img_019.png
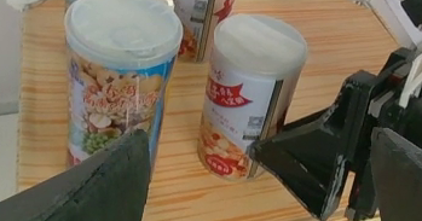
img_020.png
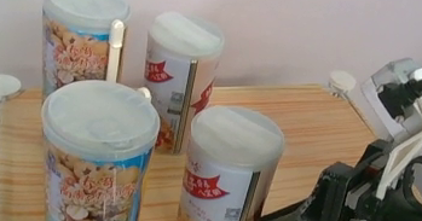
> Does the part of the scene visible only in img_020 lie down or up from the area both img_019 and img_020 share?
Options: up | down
up
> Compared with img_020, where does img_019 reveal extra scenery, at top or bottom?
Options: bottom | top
bottom
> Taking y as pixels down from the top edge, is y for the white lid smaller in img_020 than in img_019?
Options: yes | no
no
